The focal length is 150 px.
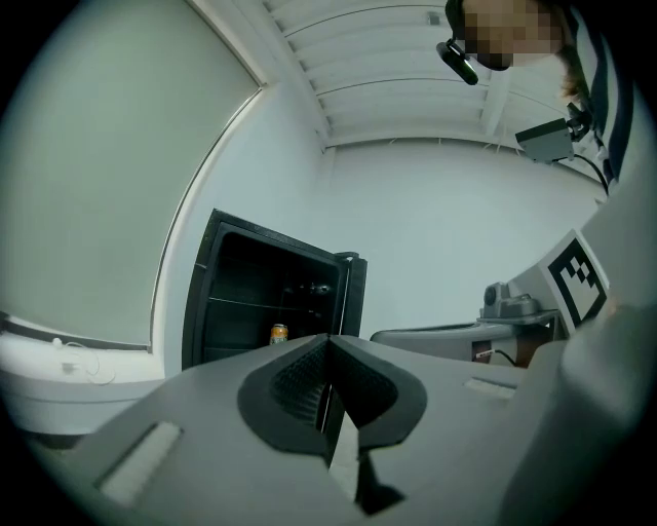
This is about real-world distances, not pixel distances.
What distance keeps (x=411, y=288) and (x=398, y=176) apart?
109.1 centimetres

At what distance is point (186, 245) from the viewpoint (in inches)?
21.43

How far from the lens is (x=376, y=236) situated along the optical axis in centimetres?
129.8

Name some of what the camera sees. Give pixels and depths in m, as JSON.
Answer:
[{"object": "fridge", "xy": [258, 308], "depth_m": 0.565}]

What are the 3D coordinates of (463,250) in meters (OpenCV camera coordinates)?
(1.074, -0.072, 1.020)

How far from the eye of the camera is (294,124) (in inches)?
45.40

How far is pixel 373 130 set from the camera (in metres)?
1.493

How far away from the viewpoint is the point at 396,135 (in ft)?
4.653

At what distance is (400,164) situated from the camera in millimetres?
1400

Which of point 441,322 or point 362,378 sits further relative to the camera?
point 441,322

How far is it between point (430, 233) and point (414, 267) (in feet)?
1.067

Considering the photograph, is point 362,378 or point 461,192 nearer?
point 362,378

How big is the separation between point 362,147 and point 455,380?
214.3 centimetres

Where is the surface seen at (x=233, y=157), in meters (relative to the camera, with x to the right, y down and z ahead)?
(-0.544, -0.575, 0.704)

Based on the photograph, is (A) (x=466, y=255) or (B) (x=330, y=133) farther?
(B) (x=330, y=133)

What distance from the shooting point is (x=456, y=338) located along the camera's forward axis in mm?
68

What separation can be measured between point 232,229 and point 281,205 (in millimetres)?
959

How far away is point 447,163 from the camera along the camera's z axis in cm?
123.8
